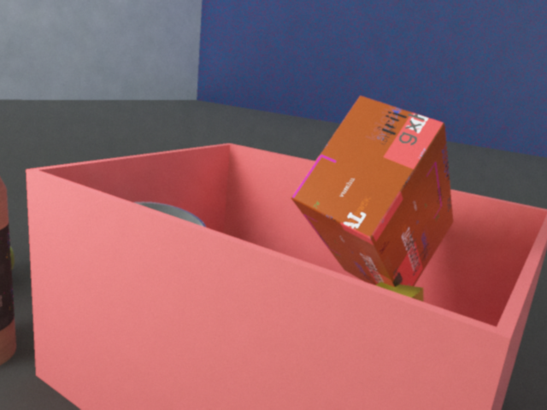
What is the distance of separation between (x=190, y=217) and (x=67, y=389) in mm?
205

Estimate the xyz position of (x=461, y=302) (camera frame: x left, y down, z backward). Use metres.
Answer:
(-0.204, 0.106, -0.526)

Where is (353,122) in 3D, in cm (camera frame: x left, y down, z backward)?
(-5.7, -5.9, -34.1)

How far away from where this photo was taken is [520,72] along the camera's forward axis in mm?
2537

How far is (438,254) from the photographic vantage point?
531 mm

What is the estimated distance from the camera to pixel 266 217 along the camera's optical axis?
0.648m

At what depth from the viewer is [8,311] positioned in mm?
493

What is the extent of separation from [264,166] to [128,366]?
32.6 centimetres

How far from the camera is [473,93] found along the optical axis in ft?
8.821

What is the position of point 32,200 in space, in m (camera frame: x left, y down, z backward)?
(0.222, -0.004, -0.427)

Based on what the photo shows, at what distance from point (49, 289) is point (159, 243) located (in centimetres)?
16.8

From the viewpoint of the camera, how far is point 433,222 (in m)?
0.403

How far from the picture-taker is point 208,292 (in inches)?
12.72

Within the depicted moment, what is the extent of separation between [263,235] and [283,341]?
0.364m

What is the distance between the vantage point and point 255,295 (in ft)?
0.986

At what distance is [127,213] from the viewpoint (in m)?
0.355
